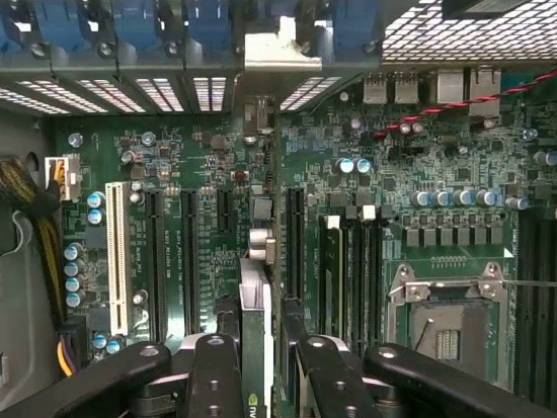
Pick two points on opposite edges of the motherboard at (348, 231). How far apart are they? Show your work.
Real size: about 27.7 cm
Edges: (62, 223), (525, 236)
Size in the image = sqrt((525 - 62)^2 + (236 - 223)^2) = 463 px
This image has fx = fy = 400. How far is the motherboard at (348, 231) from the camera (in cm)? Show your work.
Distance from the camera = focal length * real size / size in the image = 400 * 27.7 / 463 = 23.9 cm
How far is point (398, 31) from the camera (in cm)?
15.0
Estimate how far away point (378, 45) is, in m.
0.124
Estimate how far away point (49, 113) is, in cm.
20.7
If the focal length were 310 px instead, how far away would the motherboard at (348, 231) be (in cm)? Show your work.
Distance from the camera = focal length * real size / size in the image = 310 * 27.7 / 463 = 18.5 cm
